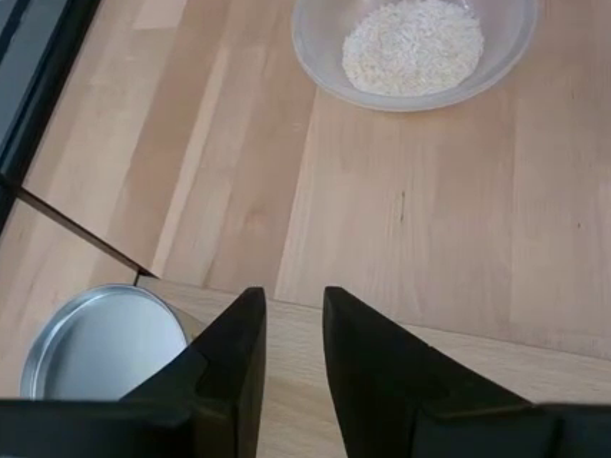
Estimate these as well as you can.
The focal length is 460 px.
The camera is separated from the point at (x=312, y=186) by thirty-four centimetres.
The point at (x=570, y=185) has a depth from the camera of thirty-one centimetres.
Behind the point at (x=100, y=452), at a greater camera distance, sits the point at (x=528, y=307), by twenty-five centimetres.
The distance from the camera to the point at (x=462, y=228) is thirty-one centimetres.
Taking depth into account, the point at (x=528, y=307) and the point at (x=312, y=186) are fifteen centimetres apart.
